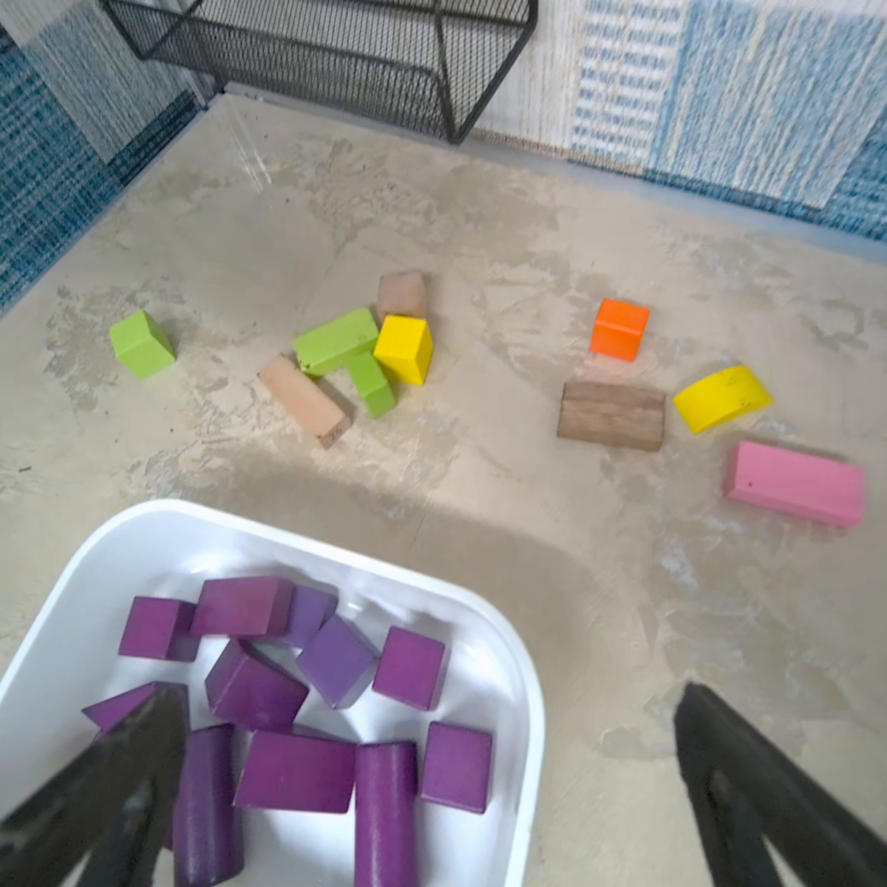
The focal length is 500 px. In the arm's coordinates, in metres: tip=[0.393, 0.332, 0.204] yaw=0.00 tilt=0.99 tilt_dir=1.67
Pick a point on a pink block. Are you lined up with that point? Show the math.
Pink block: pixel (788, 482)
Where the gripper would land if lowered straight down: (483, 738)
Error right in the picture ≈ 0.168 m
Error up in the picture ≈ 0.113 m
Picture right, in the arm's axes = (cos(yaw), sin(yaw)) = (cos(0.00), sin(0.00)) = (1.000, 0.000)
Picture up, in the arm's axes = (-sin(yaw), cos(yaw)) = (0.000, 1.000)
Move = error right × picture right + error up × picture up = 0.168 × (1.000, 0.000) + 0.113 × (0.000, 1.000) = (0.168, 0.113) m
Target = tip + move = (0.393, 0.332) + (0.168, 0.113) = (0.561, 0.445) m
Distance to move = √(0.168² + 0.113²) = 0.202 m
Lined up (within 0.02 m)? 0.202 ≥ 0.02, so no
